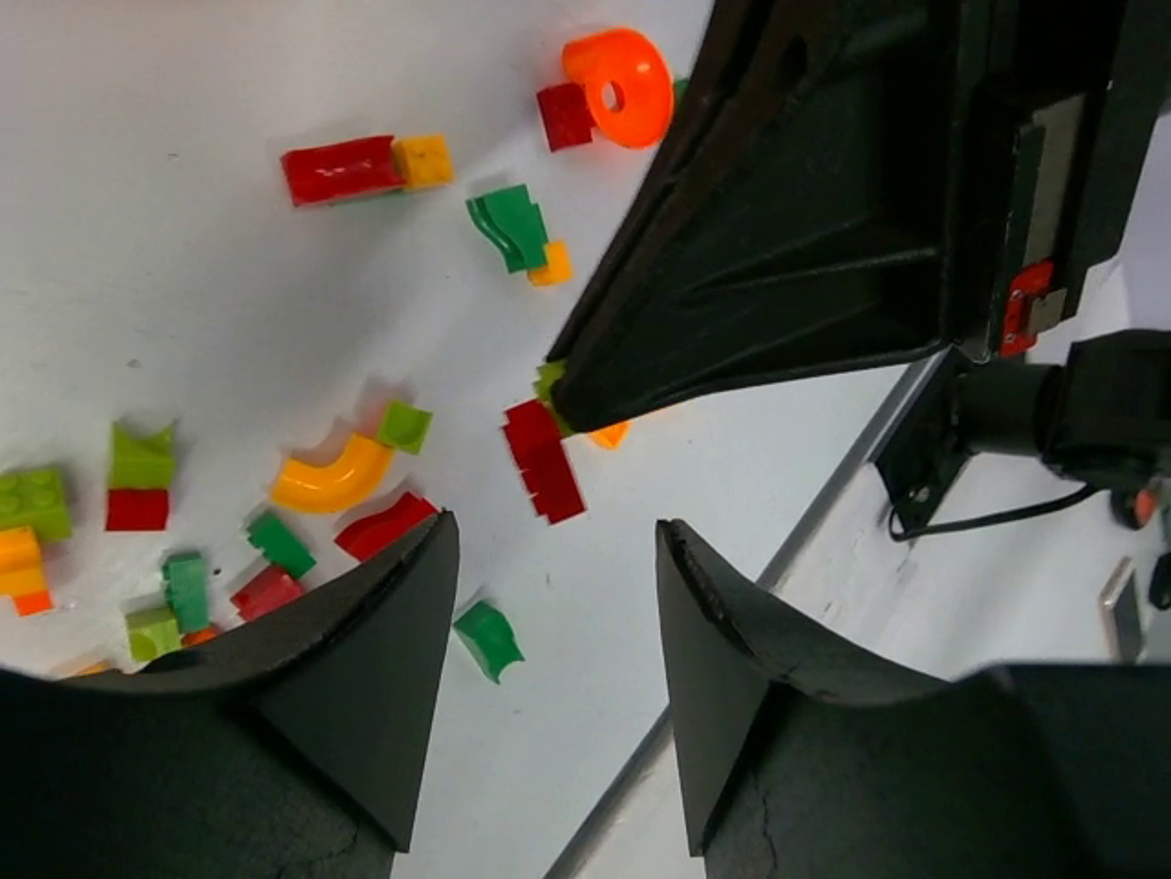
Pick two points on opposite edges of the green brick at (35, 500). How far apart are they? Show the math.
Real size ≈ 1.7 cm
Endpoints: (35, 469), (35, 531)
Size in the image = 531 - 469 = 62 px
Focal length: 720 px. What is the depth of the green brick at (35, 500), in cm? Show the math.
Depth = focal length × real size / size in the image = 720 × 1.7 / 62 = 19.7 cm
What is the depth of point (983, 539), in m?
0.573
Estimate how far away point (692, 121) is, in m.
0.132
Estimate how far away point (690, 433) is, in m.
0.360
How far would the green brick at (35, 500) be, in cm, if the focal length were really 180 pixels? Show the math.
Depth = focal length × real size / size in the image = 180 × 1.7 / 62 = 4.9 cm
